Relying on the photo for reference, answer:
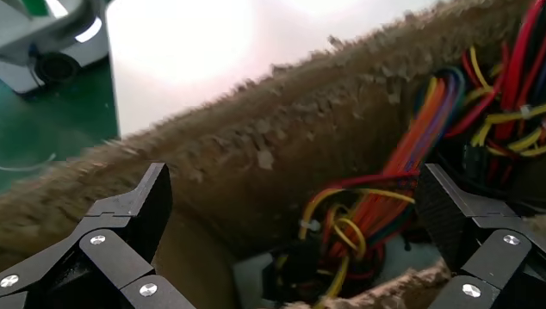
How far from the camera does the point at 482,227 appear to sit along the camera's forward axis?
0.340 feet

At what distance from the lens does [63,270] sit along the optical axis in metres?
0.093

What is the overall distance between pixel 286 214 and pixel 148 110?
1.379 feet

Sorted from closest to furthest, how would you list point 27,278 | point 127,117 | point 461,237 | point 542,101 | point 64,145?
point 27,278 < point 461,237 < point 542,101 < point 127,117 < point 64,145

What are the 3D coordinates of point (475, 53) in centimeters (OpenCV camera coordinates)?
(9.6, -4.8, 17.8)

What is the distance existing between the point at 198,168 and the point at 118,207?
7.5 cm

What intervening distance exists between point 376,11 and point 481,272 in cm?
54.5

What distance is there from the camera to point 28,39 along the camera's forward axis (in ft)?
5.085

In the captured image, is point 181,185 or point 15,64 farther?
point 15,64

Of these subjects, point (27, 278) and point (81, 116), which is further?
point (81, 116)

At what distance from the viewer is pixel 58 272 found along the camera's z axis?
0.300ft

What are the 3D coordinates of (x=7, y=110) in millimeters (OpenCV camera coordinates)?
(-1335, -221, 1851)

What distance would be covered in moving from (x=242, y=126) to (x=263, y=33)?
0.469 m

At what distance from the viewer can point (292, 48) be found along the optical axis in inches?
22.54

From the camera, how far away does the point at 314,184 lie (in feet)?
0.735

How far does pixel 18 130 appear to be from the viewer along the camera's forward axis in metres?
1.735

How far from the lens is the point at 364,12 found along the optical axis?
567 mm
